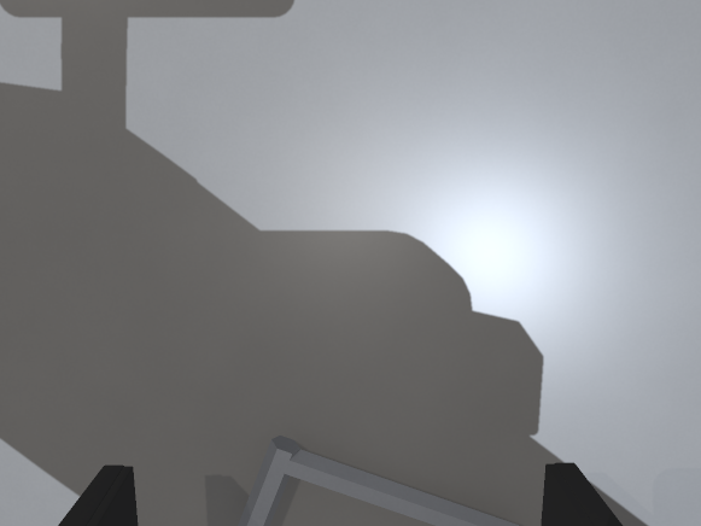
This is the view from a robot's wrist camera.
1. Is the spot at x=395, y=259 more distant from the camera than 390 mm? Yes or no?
no
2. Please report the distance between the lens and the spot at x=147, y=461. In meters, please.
0.185 m
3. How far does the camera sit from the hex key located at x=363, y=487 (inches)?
7.0 in
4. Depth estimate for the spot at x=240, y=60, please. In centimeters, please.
16.1 cm
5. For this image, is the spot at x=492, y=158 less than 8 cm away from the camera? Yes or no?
no
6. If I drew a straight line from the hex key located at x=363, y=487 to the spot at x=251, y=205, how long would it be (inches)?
3.4 in
